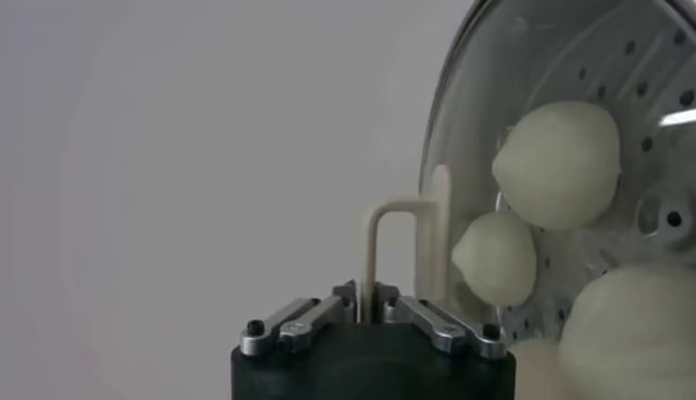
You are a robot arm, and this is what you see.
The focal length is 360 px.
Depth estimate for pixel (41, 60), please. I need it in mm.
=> 475 millimeters.
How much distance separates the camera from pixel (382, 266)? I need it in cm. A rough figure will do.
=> 51 centimeters.
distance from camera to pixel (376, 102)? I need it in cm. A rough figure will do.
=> 49 centimeters.
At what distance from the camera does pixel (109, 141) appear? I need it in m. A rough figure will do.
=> 0.49 meters.
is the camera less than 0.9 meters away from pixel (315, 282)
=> Yes.
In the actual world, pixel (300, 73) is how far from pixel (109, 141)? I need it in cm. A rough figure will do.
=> 28 centimeters.
